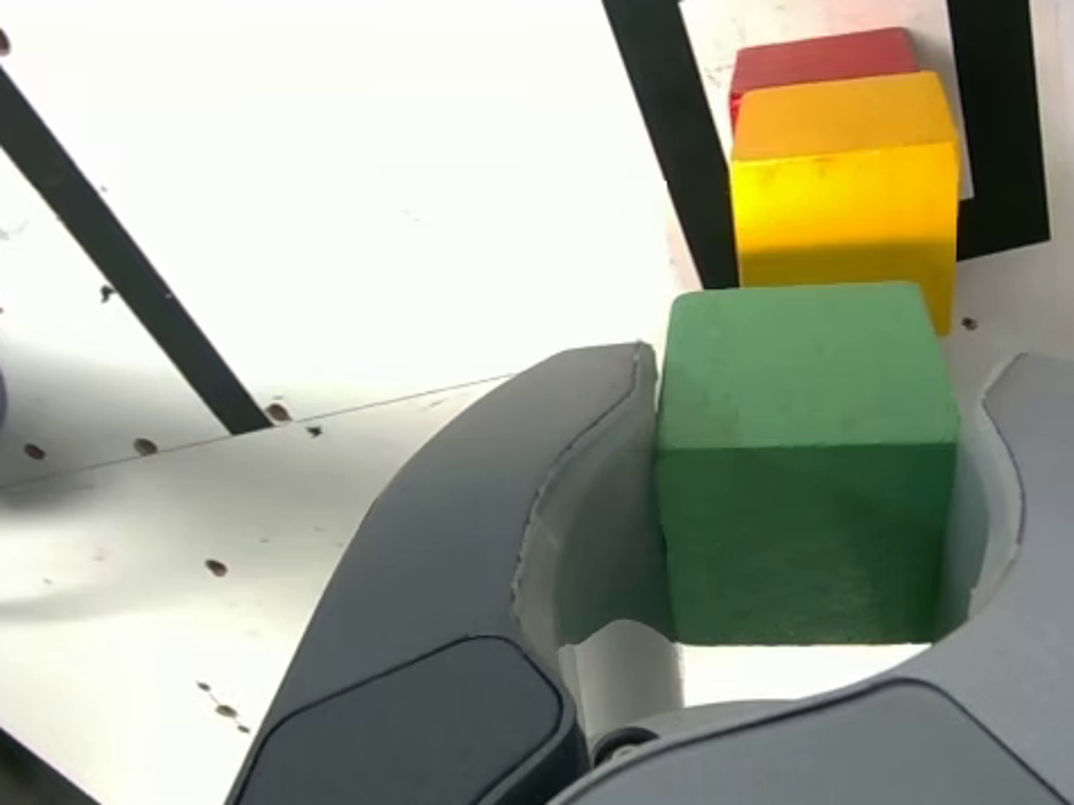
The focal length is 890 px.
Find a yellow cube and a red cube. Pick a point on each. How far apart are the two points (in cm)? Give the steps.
Yellow cube: at (844, 163), depth ≈ 15.2 cm
Red cube: at (855, 55), depth ≈ 20.3 cm
Offset across the image ≈ 4.3 cm
Depth offset = 20.3 − 15.2 = 5.1 cm
Straight-line distance = √(offset across the image² + depth offset²) = √(4.3² + 5.1²) = 6.7 cm
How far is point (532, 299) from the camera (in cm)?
27.5
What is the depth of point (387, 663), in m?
0.074
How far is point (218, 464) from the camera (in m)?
0.339
